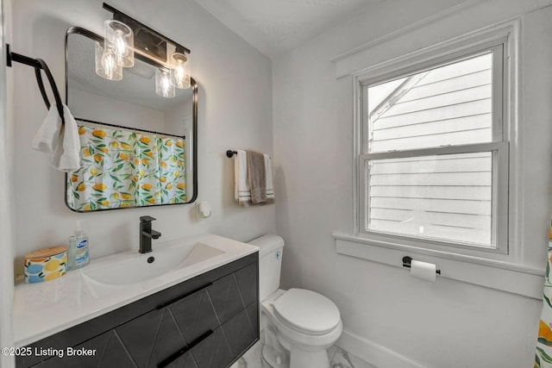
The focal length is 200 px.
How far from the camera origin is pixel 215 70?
136cm

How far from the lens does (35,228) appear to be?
74cm

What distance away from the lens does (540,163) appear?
90 centimetres

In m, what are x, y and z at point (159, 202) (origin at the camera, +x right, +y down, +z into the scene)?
(-0.62, 0.10, 1.09)

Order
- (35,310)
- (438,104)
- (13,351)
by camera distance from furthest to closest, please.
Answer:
1. (438,104)
2. (35,310)
3. (13,351)

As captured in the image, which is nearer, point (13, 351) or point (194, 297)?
point (13, 351)

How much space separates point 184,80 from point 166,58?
0.45 feet

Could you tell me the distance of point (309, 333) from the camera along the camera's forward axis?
3.56 feet

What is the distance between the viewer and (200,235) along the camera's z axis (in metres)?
1.25

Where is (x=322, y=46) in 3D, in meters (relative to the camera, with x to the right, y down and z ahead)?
(0.34, -1.02, 1.51)

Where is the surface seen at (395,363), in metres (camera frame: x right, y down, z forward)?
(0.73, 1.10, 1.25)

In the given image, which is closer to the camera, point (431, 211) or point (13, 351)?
point (13, 351)

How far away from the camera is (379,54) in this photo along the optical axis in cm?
127

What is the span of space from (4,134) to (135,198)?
0.63m

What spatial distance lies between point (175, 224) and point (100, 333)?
628 mm

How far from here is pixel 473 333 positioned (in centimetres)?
106

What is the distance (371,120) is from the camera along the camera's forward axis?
1396 mm

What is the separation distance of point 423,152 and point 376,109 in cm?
42

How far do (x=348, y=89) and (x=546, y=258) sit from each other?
1.30m

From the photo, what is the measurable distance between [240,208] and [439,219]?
4.10 feet

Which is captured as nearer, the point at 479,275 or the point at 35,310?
the point at 35,310

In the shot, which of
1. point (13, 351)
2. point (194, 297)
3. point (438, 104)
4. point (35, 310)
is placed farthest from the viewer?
point (438, 104)

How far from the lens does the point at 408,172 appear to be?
1260 millimetres
